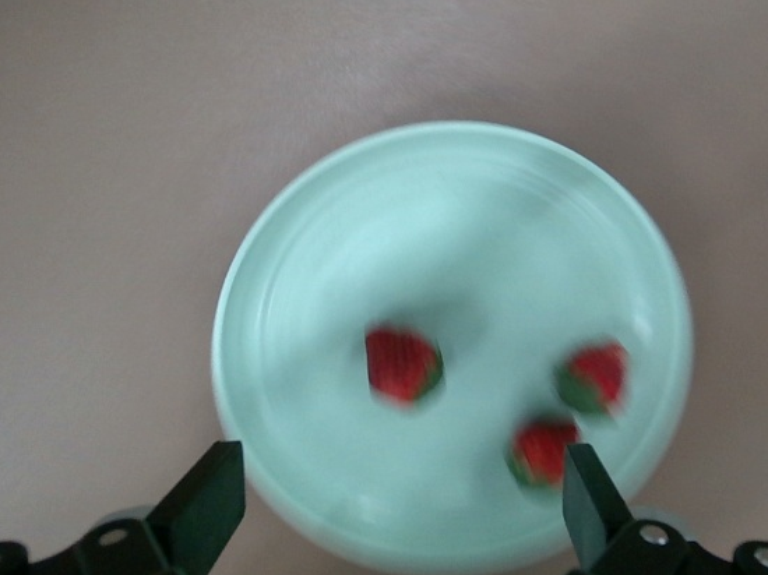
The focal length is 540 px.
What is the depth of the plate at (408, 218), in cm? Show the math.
Physical size ≈ 20.0 cm
Edge pixels: (211, 355), (691, 341)
Size in the image = √((691 − 211)² + (355 − 341)²) = 480 px
Distance = focal length × physical size / size in the image = 540 × 20.0 / 480 = 22.5 cm
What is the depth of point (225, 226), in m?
0.234
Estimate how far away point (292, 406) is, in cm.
23.6
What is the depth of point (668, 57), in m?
0.231
